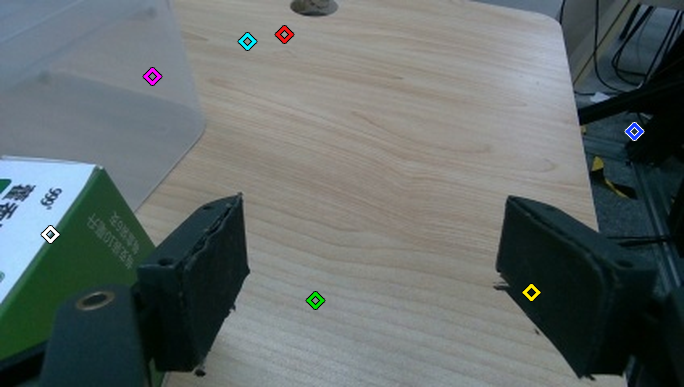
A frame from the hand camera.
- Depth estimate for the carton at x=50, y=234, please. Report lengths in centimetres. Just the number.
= 7.7
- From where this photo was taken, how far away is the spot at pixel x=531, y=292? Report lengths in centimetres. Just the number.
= 8.3
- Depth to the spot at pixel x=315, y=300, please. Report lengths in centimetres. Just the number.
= 16.5
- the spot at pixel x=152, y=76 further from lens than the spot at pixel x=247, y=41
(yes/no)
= No.
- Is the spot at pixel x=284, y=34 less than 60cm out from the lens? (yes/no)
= Yes.
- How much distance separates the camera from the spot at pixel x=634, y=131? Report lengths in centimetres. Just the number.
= 119.0
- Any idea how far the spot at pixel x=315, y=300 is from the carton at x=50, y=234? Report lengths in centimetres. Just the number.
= 11.0
